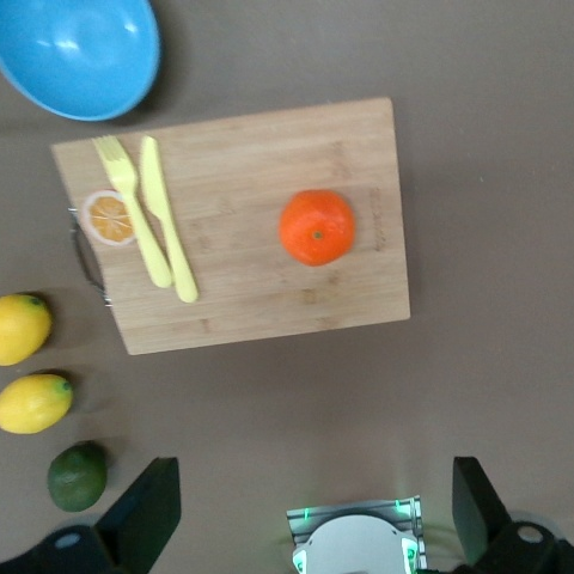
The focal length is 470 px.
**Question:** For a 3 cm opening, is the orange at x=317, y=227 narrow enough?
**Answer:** no

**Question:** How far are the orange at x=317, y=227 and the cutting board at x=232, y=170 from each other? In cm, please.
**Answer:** 11.1 cm

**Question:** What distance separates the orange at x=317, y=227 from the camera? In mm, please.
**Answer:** 427 mm

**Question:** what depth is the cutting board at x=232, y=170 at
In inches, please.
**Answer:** 18.1 in

